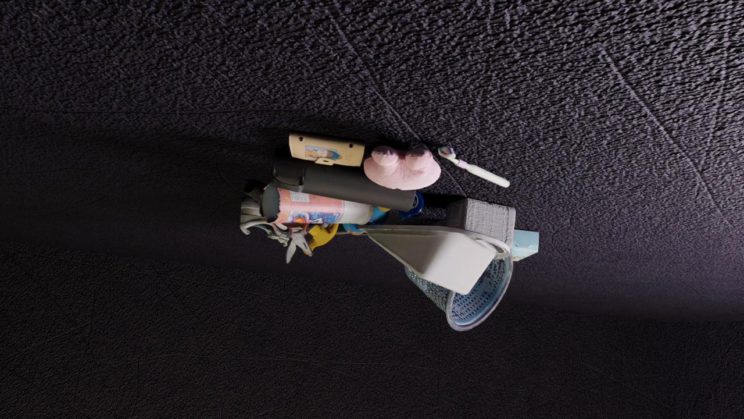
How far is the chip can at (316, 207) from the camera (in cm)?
98.7
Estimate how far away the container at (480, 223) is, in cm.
107.9
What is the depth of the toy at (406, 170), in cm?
81.5
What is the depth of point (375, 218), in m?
1.09
